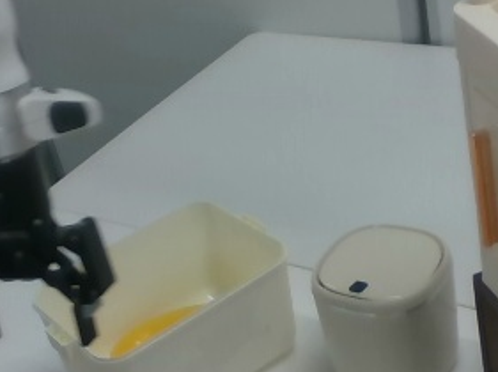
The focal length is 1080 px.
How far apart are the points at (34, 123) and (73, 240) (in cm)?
9.3
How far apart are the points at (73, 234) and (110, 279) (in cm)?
5.3
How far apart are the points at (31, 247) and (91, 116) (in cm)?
11.3
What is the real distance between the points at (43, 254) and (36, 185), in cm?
5.5
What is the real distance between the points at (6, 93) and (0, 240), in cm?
12.6
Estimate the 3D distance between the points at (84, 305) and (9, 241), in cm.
7.7
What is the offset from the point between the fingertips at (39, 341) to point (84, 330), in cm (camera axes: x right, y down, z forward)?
4.1, -1.2, -3.2
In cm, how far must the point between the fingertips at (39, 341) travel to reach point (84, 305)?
6.5
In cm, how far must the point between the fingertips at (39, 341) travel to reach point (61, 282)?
7.5
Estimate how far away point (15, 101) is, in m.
0.789
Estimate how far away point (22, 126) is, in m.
0.797
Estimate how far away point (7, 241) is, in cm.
84.5
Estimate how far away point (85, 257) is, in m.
0.826
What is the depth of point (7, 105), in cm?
78.4
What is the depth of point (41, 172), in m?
0.833
